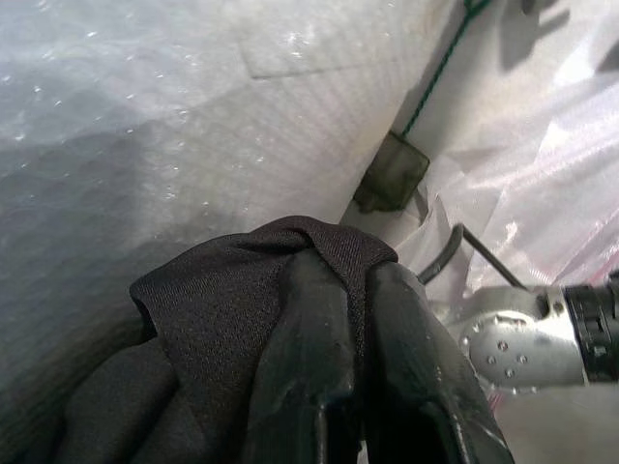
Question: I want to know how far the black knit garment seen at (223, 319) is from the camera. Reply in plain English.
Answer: The black knit garment seen at (223, 319) has a depth from the camera of 0.096m.

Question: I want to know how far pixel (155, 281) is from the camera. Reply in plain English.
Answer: The distance from the camera to pixel (155, 281) is 0.106m.

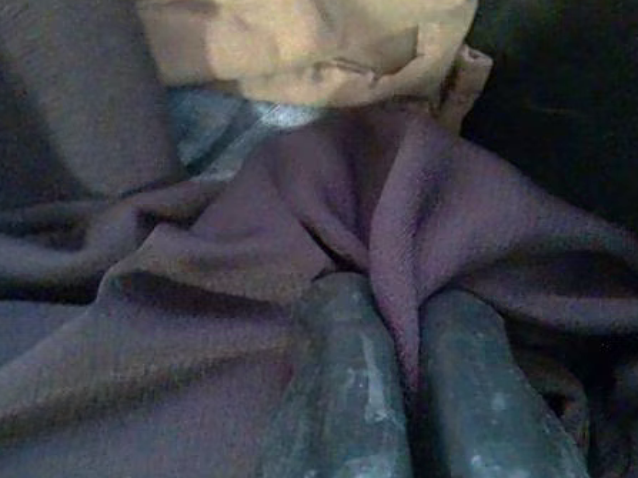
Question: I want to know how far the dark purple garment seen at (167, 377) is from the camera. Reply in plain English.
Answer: The dark purple garment seen at (167, 377) has a depth from the camera of 0.090m.

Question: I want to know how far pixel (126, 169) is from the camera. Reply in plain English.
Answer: The distance from the camera to pixel (126, 169) is 0.117m.

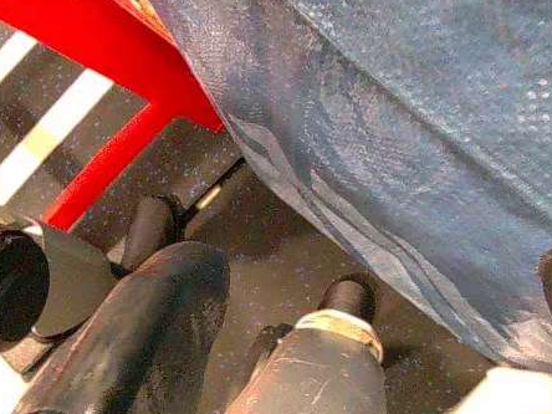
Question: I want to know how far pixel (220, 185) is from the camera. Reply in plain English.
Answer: Pixel (220, 185) has a depth from the camera of 0.723m.

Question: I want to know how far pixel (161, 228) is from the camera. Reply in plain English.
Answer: The distance from the camera to pixel (161, 228) is 0.708m.

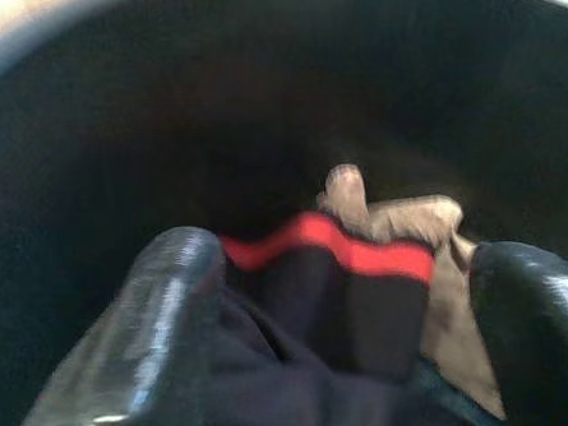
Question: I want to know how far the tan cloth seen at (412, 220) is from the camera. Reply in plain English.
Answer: The tan cloth seen at (412, 220) has a depth from the camera of 0.260m.

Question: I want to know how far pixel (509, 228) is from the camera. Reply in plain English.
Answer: The distance from the camera to pixel (509, 228) is 0.250m.

